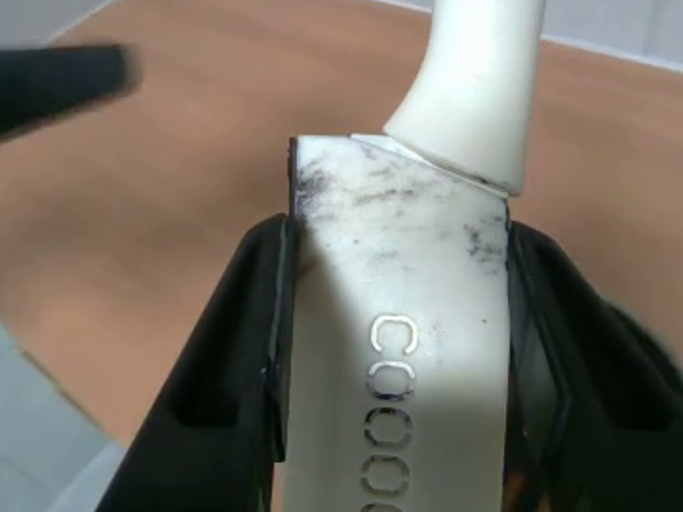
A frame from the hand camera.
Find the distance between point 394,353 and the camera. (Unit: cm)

11.6 cm

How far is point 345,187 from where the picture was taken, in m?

0.120 m

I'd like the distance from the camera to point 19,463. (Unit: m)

1.284 m

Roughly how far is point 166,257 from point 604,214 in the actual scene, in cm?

40.2 cm

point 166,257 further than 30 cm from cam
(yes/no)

Yes

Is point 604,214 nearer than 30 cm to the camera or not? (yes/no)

No

